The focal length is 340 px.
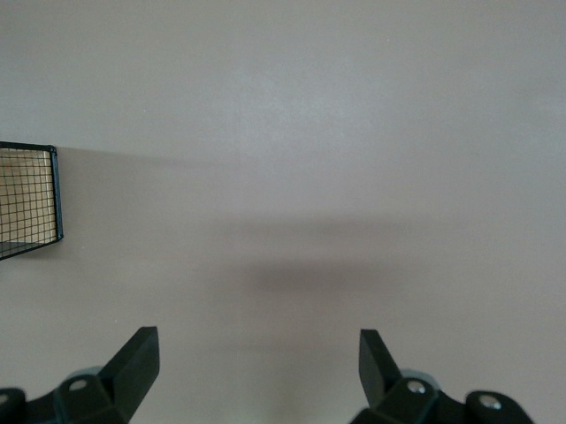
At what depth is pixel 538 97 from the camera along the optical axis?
0.513 metres

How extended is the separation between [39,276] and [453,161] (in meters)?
0.716

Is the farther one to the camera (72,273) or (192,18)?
(72,273)

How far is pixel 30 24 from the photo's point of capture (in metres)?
0.522

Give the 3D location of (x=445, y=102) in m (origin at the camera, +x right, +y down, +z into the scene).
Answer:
(0.244, -0.169, 0.519)

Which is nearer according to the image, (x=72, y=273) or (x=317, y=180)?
(x=317, y=180)

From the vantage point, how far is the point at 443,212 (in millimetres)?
545

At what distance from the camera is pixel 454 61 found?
50.9 cm

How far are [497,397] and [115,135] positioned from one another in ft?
1.920

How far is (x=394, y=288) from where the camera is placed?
567 millimetres

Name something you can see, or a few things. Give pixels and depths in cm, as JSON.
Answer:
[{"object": "rack", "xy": [26, 202], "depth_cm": 53.1}]

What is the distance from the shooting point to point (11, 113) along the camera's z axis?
544mm

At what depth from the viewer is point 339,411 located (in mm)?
605

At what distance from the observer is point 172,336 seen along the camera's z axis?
0.594 meters

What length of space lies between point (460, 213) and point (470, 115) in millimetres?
152

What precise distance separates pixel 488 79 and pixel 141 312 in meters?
0.675

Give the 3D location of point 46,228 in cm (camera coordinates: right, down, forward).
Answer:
(-39.0, 2.4, 55.3)
